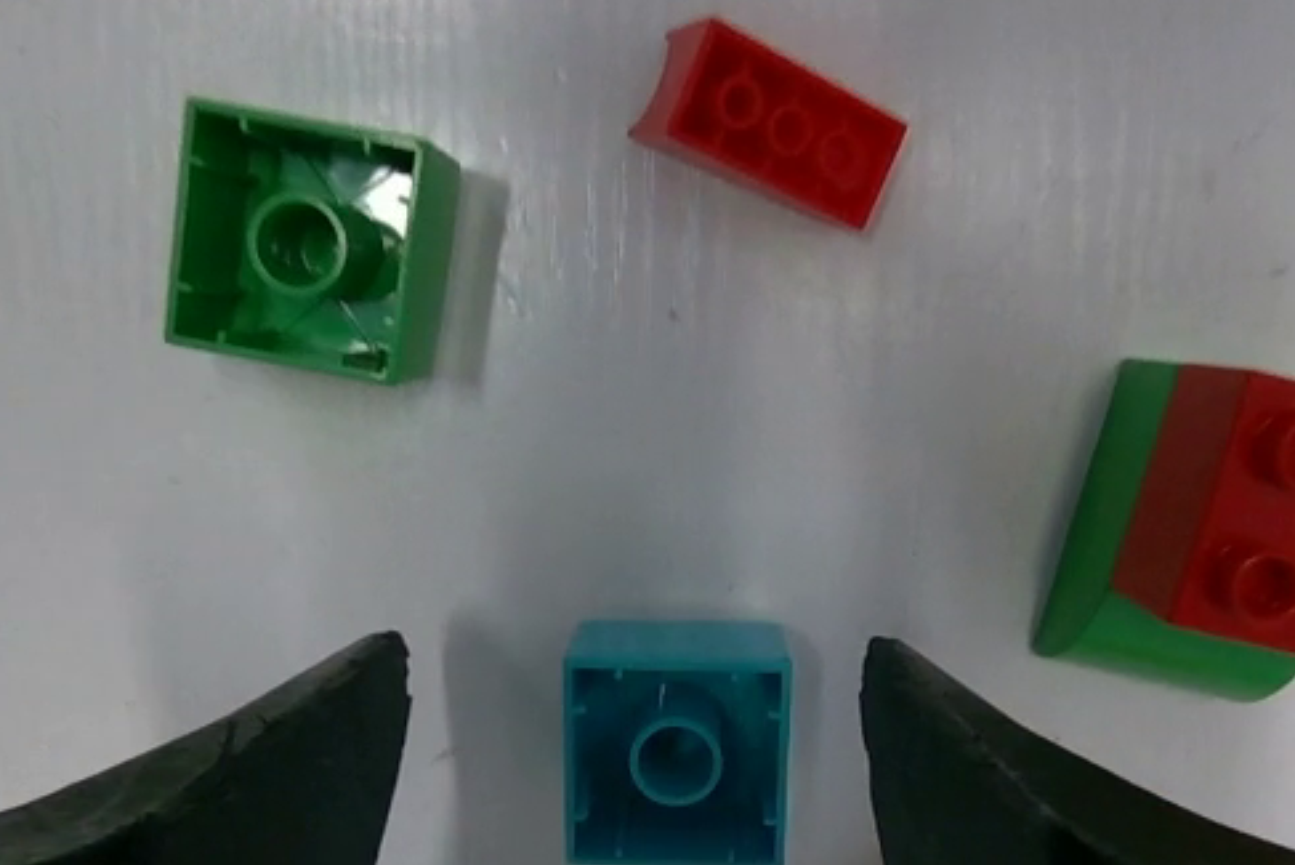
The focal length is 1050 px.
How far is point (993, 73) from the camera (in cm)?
14.9
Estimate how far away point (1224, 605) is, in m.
0.125
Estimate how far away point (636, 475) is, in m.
0.162
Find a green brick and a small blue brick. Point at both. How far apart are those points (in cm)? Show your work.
Green brick: at (312, 227), depth ≈ 14.0 cm
Small blue brick: at (674, 706), depth ≈ 14.7 cm
Offset across the image ≈ 8.2 cm
Depth offset = 14.7 - 14.0 = 0.7 cm
Distance = √(offset across the image² + depth offset²) = √(8.2² + 0.7²) = 8.2 cm
